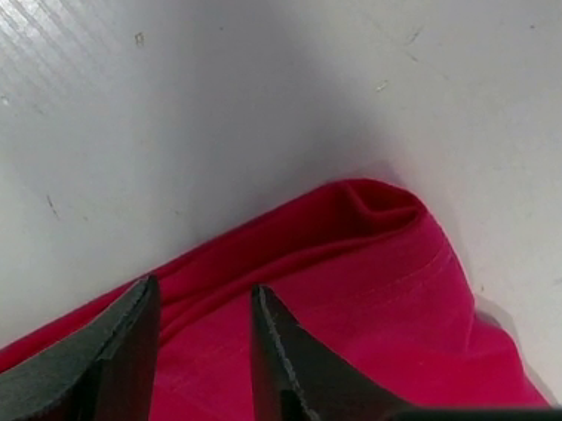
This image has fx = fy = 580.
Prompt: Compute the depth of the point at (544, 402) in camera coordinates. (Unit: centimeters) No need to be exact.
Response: 25 centimeters

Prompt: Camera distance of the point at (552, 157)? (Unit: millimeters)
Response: 186 millimeters

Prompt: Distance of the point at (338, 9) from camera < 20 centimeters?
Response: yes

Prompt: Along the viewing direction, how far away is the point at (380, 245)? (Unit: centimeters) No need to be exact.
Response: 17 centimeters

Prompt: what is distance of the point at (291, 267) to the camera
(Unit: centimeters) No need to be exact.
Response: 18 centimeters

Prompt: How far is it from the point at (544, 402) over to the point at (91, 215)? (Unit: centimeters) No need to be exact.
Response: 20 centimeters

